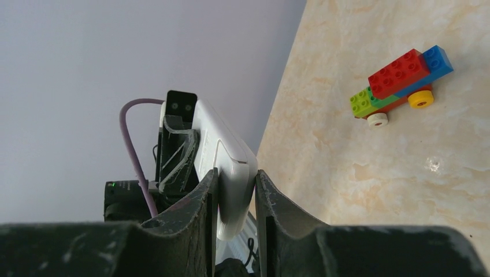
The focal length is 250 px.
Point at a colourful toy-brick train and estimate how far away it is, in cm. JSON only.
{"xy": [400, 83], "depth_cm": 30.9}
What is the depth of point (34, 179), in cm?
55.3
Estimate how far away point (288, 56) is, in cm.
69.8
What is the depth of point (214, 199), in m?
0.116
